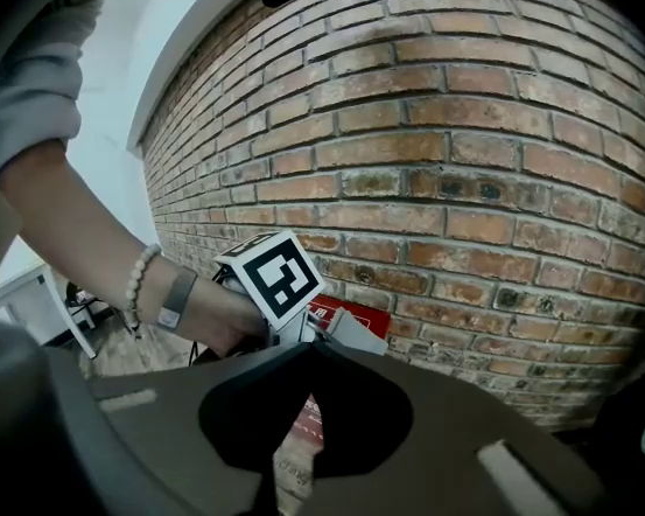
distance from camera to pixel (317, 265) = 42 cm
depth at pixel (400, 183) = 27 cm
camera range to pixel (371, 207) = 31 cm
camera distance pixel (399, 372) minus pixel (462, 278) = -21 cm
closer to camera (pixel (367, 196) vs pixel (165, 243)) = pixel (367, 196)
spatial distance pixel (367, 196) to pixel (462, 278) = 23 cm
